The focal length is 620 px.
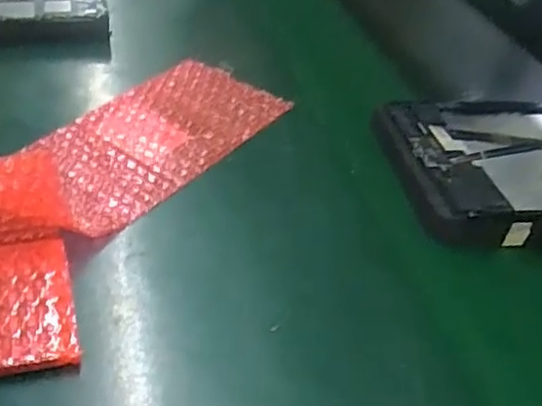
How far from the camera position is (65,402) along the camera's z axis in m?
0.317

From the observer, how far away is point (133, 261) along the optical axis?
39.2 cm

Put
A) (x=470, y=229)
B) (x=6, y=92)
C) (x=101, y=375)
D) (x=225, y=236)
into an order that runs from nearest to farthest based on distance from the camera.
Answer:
(x=101, y=375) → (x=225, y=236) → (x=470, y=229) → (x=6, y=92)

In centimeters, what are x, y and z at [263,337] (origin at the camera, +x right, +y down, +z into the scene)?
(-0.5, 7.8, 36.5)

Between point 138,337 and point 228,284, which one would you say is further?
point 228,284

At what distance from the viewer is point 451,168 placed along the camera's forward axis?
1.615ft

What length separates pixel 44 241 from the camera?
1.224 feet

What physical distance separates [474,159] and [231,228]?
0.204 m

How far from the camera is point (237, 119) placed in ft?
1.735

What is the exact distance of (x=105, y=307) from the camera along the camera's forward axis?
36.4 centimetres

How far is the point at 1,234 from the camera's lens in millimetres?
372

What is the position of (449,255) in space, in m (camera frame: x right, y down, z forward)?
(0.116, 0.035, 0.439)

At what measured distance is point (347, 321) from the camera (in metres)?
0.373

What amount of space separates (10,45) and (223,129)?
255mm

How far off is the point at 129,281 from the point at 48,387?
83mm

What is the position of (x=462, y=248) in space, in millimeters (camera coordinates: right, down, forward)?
(128, 31, 451)

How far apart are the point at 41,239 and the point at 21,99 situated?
216 mm

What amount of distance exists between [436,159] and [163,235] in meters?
0.222

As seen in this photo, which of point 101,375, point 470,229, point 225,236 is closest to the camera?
point 101,375

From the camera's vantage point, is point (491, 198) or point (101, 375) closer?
point (101, 375)

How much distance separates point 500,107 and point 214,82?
24.9 cm

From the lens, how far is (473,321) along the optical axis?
15.84 inches

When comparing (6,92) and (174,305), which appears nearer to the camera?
(174,305)
